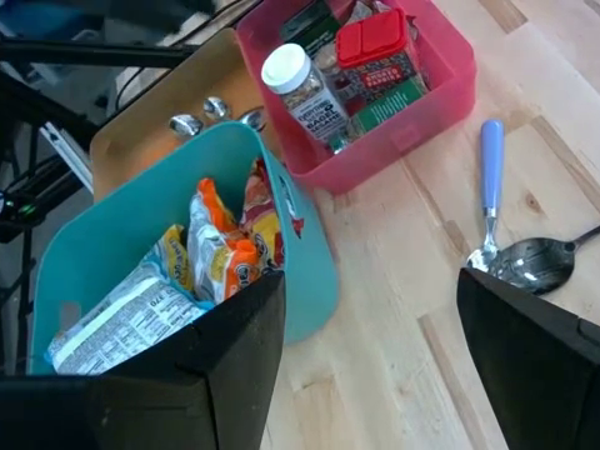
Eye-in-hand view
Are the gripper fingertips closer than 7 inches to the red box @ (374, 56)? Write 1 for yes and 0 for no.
0

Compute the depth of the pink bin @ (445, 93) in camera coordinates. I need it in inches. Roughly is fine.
around 14 inches

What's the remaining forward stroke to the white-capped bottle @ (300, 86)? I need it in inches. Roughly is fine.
around 11 inches

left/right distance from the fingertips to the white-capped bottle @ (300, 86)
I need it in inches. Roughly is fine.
left: 2 inches

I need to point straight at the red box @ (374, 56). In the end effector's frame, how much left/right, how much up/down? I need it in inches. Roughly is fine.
right: 1 inch, then up: 3 inches

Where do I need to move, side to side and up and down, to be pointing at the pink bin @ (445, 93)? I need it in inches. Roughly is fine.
right: 3 inches, then up: 1 inch

